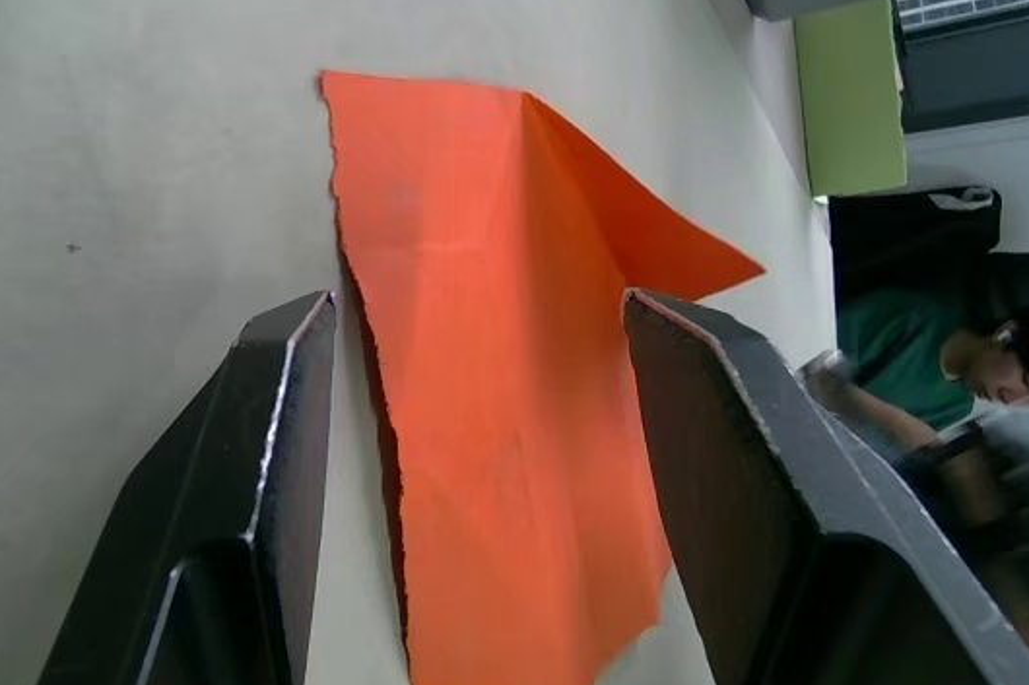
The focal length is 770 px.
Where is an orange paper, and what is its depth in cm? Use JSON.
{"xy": [497, 237], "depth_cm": 16.3}
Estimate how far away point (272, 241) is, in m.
0.112
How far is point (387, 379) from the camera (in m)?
0.125
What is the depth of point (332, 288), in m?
0.120
